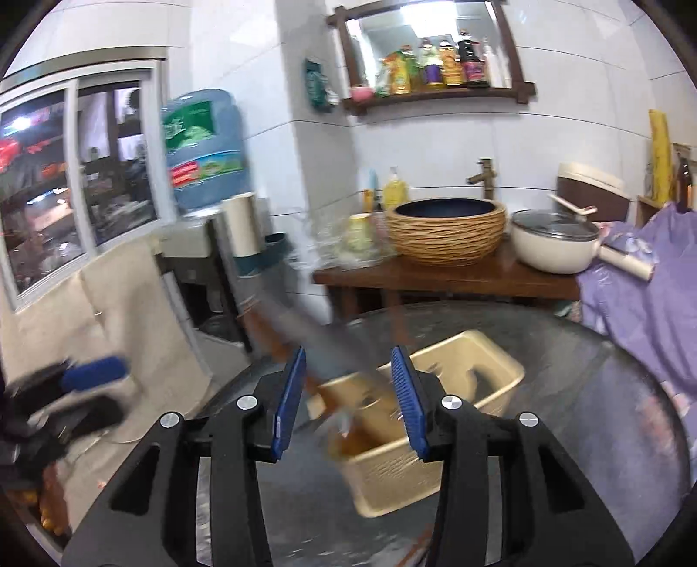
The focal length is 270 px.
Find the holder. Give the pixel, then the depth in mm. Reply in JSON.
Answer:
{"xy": [392, 473], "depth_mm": 157}

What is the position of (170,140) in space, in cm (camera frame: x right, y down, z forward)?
(-55.2, -44.1, 61.6)

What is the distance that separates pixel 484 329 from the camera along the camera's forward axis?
45.5cm

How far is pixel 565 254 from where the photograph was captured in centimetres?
49.8

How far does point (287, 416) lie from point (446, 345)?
0.170m

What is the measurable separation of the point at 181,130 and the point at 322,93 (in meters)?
0.480

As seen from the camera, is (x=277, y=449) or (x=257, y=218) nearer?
(x=277, y=449)

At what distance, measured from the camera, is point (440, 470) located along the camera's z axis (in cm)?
18.3

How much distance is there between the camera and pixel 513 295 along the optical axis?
58.9cm

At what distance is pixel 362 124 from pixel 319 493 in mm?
1199

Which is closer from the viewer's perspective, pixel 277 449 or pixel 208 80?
pixel 277 449

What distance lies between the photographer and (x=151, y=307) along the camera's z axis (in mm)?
796

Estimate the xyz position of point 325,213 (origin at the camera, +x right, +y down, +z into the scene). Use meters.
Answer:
(-0.078, -0.237, 0.913)

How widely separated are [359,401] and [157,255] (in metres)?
0.968

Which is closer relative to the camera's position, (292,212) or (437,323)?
(437,323)

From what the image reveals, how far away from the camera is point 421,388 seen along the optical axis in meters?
0.084

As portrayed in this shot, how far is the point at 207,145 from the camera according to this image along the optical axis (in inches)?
25.72

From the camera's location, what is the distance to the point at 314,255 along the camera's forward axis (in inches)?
34.07
